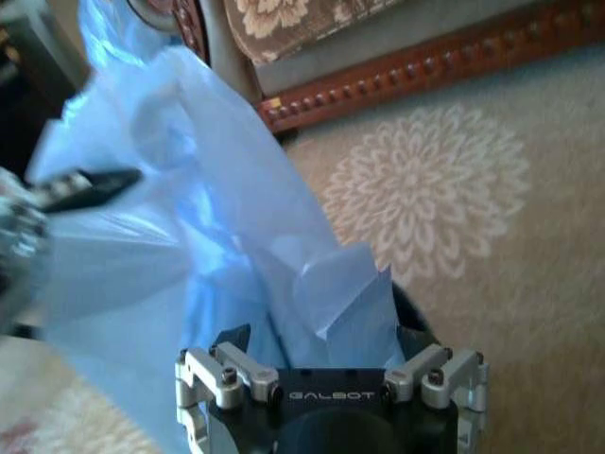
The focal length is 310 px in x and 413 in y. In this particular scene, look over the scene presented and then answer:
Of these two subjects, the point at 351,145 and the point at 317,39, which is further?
the point at 351,145

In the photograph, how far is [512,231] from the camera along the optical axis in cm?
53.2

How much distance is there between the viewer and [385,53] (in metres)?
0.722

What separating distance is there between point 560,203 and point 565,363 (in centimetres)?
22.7

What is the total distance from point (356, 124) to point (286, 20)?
34.1 cm

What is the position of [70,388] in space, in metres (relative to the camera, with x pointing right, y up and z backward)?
(-0.586, -0.291, -0.762)

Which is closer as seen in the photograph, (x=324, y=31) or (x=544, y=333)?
(x=544, y=333)

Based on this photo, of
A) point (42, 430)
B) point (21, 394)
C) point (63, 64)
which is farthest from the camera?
point (63, 64)

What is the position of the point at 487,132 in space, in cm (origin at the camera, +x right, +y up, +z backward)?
(40.7, 16.7, -67.9)

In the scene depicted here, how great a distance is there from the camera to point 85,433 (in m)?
0.654

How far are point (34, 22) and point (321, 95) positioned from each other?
193.1 cm

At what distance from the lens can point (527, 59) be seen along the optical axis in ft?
2.063

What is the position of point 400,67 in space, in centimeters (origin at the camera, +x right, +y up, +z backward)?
(22.4, 29.0, -71.6)

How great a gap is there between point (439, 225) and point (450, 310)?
0.149 m

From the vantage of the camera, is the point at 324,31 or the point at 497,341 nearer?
the point at 497,341

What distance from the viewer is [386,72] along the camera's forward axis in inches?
28.80

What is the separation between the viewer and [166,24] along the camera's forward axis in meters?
0.827

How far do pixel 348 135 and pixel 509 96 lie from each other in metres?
0.403

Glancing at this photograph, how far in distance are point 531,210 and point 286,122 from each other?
61.5 centimetres

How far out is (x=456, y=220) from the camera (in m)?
0.593

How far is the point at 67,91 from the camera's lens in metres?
1.883

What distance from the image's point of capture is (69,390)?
29.94 inches

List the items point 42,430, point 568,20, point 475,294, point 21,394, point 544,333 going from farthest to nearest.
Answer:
point 21,394, point 42,430, point 568,20, point 475,294, point 544,333
